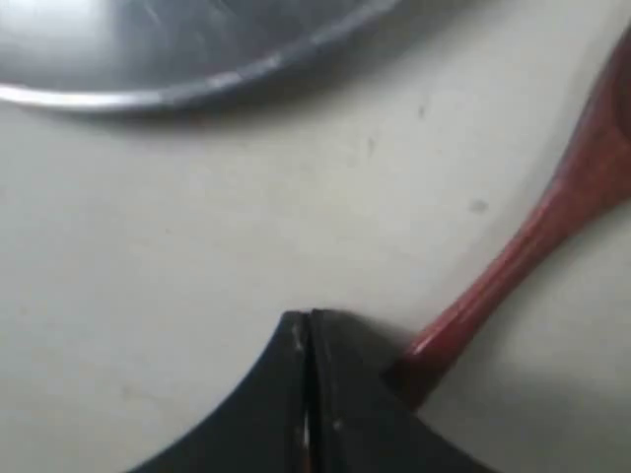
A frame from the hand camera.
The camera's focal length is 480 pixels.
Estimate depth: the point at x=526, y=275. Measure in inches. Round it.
The point at x=526, y=275 sits about 5in away.
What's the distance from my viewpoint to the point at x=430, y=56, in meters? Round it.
0.11m.
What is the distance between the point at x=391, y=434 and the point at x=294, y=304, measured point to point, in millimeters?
~59mm
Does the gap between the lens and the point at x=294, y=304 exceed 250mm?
No
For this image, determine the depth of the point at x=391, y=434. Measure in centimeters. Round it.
Approximately 7cm.
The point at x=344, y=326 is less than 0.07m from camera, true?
No
